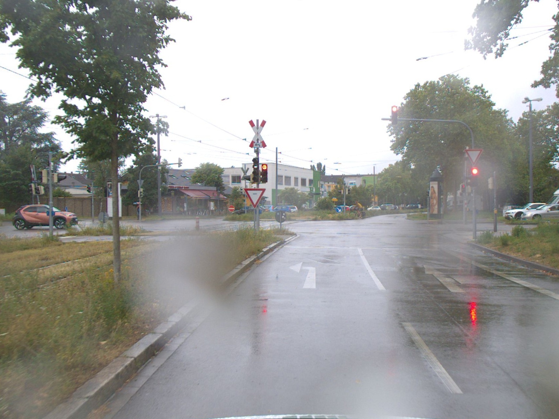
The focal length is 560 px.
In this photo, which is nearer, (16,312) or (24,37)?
(16,312)

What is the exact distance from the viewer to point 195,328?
7.11m

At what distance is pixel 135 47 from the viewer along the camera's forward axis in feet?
26.2

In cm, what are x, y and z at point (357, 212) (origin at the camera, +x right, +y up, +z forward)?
(804, -26, 5793)

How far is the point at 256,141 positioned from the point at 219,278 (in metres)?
15.7

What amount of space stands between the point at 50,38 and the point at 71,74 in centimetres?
86

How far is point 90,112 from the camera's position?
8.31 meters

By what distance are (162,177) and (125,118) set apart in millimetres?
63788

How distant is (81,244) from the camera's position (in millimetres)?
21424

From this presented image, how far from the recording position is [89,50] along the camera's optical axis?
7994 mm

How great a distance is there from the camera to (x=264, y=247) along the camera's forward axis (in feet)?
61.0

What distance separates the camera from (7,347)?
4899 mm

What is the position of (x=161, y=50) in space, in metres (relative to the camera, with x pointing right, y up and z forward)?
(-1.71, 2.21, 8.25)

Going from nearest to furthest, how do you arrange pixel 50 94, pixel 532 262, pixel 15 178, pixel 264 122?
pixel 50 94 → pixel 532 262 → pixel 264 122 → pixel 15 178

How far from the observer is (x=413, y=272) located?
13.2 meters

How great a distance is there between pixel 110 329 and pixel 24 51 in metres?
3.64

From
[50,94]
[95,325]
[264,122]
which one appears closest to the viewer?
[95,325]

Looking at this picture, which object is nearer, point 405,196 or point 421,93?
point 405,196

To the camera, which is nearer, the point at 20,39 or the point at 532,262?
the point at 20,39

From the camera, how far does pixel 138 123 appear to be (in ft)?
29.1

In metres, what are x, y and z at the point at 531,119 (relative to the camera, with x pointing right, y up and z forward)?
(24.83, 8.44, 54.74)

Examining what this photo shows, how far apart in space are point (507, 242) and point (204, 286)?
13.4m

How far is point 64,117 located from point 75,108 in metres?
0.57
